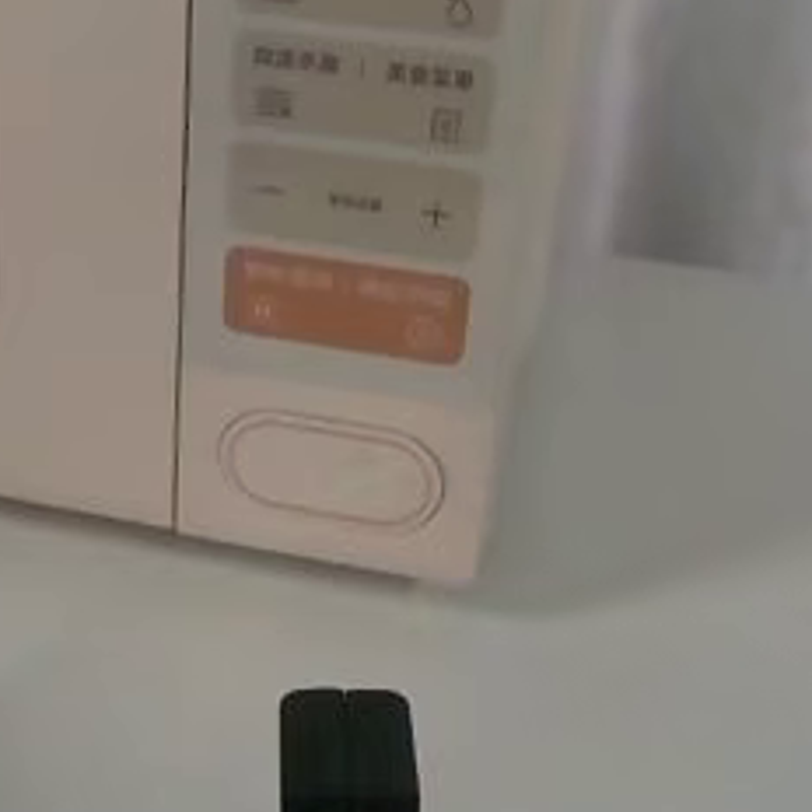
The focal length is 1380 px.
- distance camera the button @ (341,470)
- That's 35 cm.
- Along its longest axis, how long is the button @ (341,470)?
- Looks like 6 cm.
